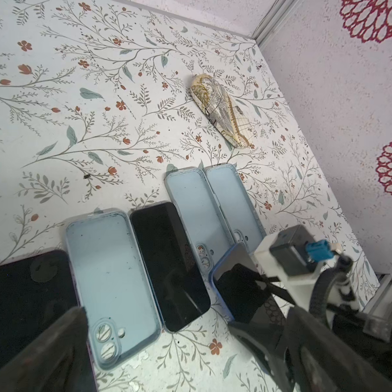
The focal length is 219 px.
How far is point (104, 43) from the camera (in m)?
0.372
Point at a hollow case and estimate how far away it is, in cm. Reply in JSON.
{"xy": [109, 271], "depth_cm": 25.1}
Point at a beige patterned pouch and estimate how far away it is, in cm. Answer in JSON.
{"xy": [219, 109], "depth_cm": 40.8}
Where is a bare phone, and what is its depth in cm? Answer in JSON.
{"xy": [170, 265], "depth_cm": 28.2}
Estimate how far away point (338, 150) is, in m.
0.613
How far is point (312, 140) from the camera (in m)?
0.662
